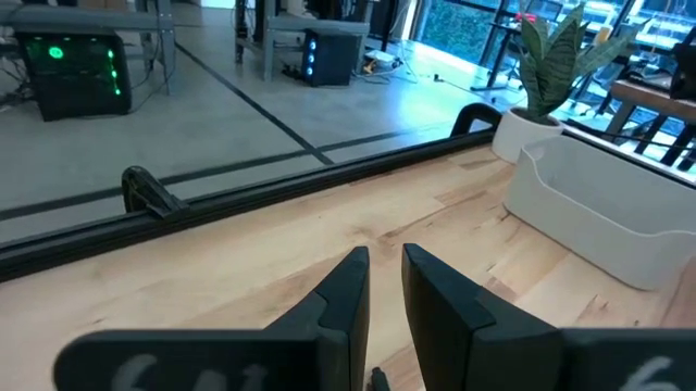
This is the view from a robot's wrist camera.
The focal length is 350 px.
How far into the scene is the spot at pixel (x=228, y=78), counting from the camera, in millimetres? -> Approximately 3127 mm.
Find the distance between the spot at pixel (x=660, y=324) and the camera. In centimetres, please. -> Depth: 32.9 cm.
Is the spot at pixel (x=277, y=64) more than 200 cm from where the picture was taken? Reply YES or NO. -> YES.
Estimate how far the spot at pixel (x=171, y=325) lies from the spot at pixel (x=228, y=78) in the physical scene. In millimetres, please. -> Close to 3259 mm.
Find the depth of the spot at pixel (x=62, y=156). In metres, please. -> It's 1.754 m away.
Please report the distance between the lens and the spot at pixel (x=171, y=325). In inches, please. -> About 9.5 in.
